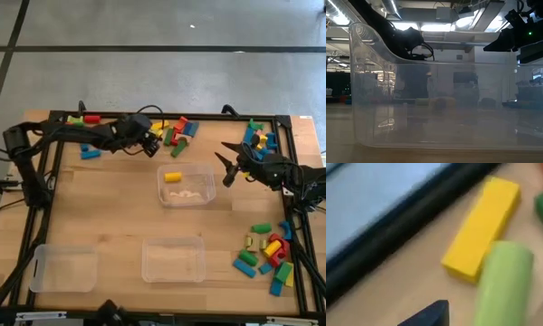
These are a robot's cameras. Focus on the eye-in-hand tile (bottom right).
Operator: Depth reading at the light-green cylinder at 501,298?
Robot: Approximately 15.5 cm
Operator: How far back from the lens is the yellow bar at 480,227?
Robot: Approximately 19.2 cm
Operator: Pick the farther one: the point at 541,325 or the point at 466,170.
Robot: The point at 466,170
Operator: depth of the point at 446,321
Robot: Approximately 9.6 cm
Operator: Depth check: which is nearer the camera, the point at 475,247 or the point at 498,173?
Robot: The point at 475,247
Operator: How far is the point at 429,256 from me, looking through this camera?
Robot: Approximately 21.1 cm
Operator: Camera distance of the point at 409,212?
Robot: Approximately 21.5 cm
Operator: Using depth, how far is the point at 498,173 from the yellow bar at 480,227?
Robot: Approximately 6.1 cm
